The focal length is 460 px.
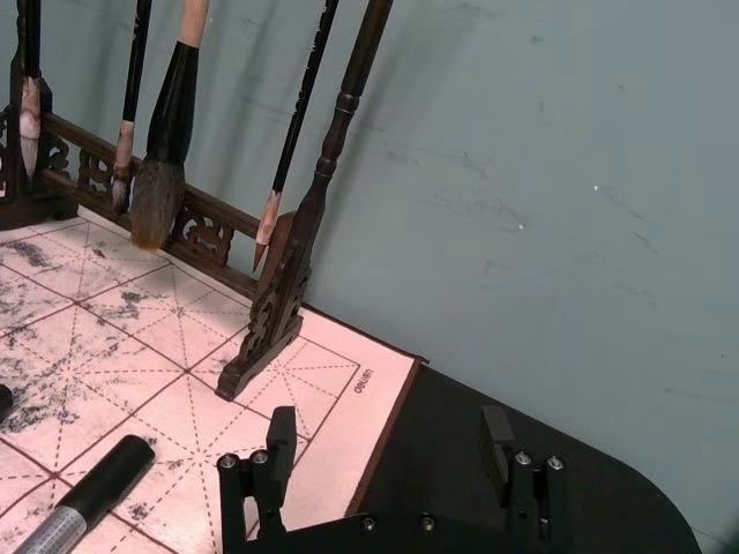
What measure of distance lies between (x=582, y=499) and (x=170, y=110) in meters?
0.387

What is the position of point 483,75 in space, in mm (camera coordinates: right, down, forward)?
(89, -153, 344)

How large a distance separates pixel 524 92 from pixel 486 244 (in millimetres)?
121

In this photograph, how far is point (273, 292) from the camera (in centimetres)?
29.9

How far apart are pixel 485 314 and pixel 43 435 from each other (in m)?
0.329

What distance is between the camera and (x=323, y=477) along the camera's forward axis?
0.904ft

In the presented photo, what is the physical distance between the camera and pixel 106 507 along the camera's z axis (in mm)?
213

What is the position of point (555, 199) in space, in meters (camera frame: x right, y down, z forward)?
(0.150, -0.062, 0.358)

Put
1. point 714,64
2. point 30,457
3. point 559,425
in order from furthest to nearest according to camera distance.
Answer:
point 559,425 → point 714,64 → point 30,457

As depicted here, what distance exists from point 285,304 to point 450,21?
0.242 m

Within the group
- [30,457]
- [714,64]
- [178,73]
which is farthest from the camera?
[714,64]

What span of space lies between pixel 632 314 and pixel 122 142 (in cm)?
40.9

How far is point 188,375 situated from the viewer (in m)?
0.310

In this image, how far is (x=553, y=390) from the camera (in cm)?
41.2

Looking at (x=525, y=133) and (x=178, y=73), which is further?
(x=525, y=133)

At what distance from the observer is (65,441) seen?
0.241 metres

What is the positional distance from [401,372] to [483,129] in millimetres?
211

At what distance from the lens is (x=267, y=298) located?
29.8cm

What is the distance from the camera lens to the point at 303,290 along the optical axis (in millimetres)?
353

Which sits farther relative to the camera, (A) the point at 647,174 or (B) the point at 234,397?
(A) the point at 647,174

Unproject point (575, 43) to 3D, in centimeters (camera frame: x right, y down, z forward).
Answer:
(14.8, -16.6, 32.0)

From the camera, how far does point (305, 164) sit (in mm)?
409

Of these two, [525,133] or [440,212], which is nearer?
[525,133]
